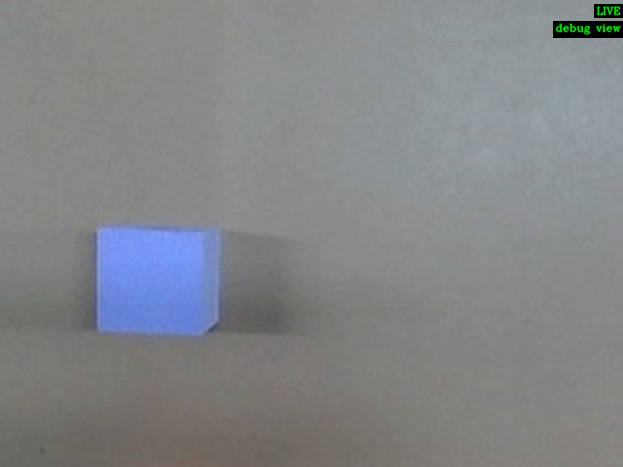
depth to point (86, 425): 60.9 cm.
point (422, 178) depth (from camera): 57.8 cm.
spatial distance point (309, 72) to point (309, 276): 12.6 cm.
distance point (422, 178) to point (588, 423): 19.2 cm.
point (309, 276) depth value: 58.9 cm.
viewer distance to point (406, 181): 58.0 cm.
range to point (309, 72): 58.1 cm.
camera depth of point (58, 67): 59.6 cm.
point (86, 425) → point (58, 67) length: 22.7 cm.
